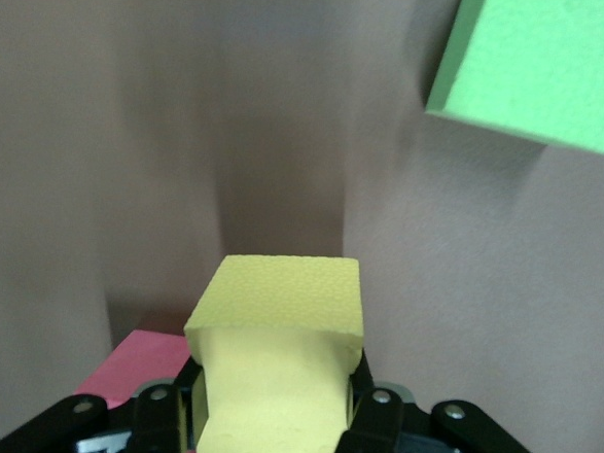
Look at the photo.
| farther one between the yellow block seen at 278,368 and pixel 33,45 | pixel 33,45 |
| pixel 500,406 camera range | 9.2 inches |
| the red block seen at 139,363 vs pixel 169,389 depth delta | 4.2 inches |
| depth reading for the green block seen at 539,56 | 4.9 inches |
